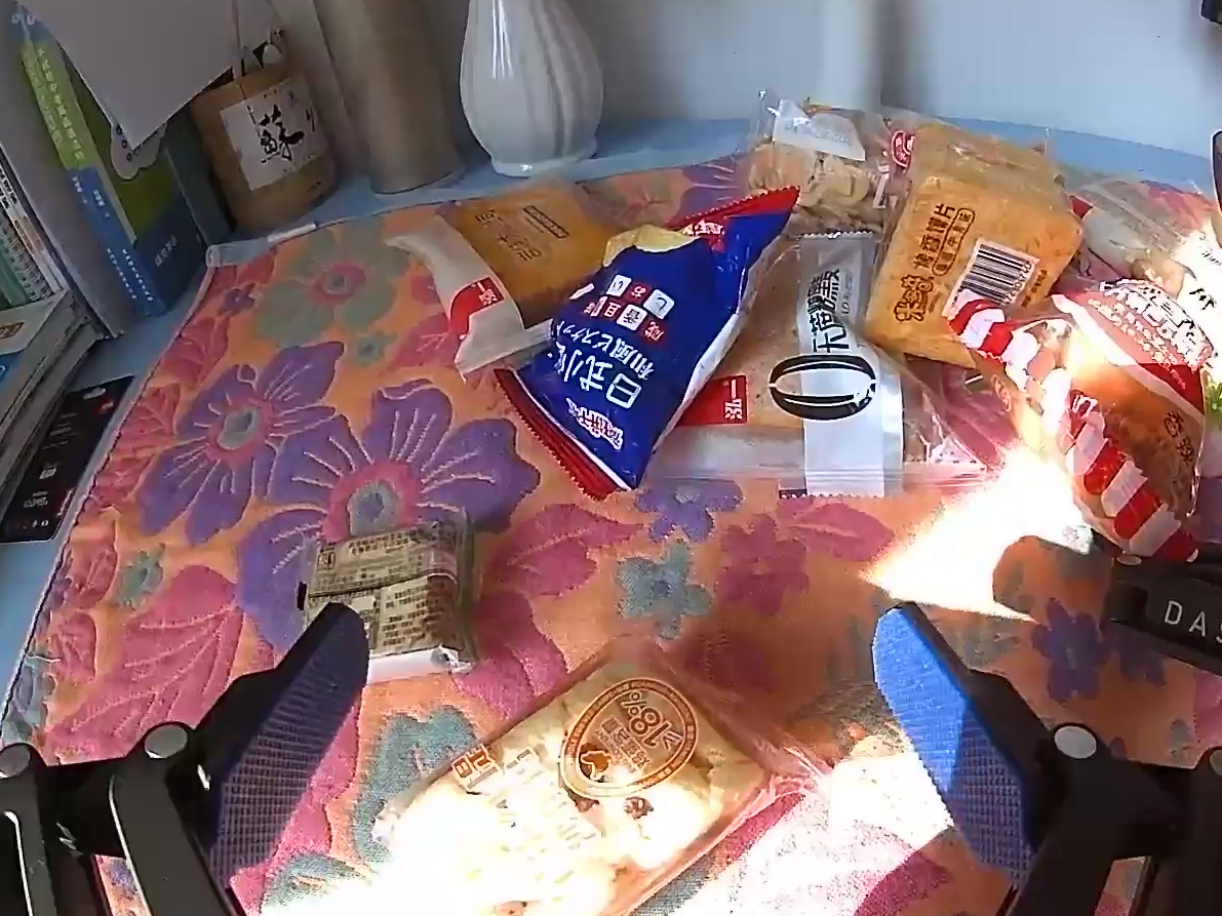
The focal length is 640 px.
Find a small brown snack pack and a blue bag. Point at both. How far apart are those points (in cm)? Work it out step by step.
Small brown snack pack: pixel (399, 594), depth ≈ 16.9 cm
Blue bag: pixel (648, 342), depth ≈ 19.3 cm
Offset across the image ≈ 10.3 cm
Depth offset = 19.3 − 16.9 = 2.4 cm
Distance = √(offset across the image² + depth offset²) = √(10.3² + 2.4²) = 10.6 cm
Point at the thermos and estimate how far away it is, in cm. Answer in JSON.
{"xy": [382, 64], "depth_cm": 33.9}
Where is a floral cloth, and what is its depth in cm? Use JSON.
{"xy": [229, 413], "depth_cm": 26.4}
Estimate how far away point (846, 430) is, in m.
0.188
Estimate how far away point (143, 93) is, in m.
0.254
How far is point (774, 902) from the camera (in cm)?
11.8
